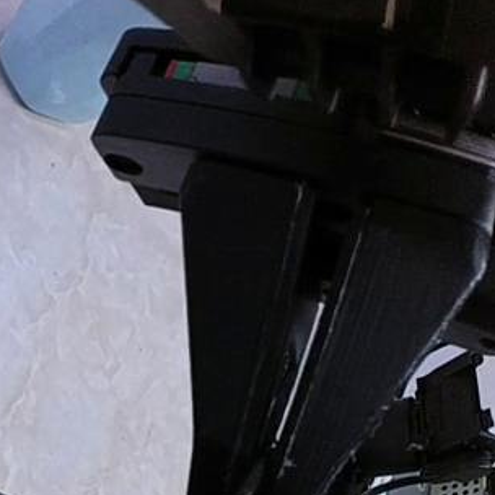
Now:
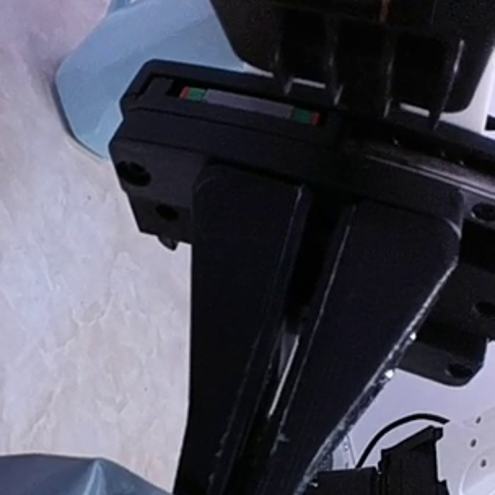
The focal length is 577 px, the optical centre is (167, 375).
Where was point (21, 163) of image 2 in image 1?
out of view
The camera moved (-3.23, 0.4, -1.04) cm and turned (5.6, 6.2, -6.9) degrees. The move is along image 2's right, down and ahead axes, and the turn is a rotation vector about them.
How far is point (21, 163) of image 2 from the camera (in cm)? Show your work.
Same point in image 1: out of view, so can't triangulate
Depth by eye ≈ 22.0 cm
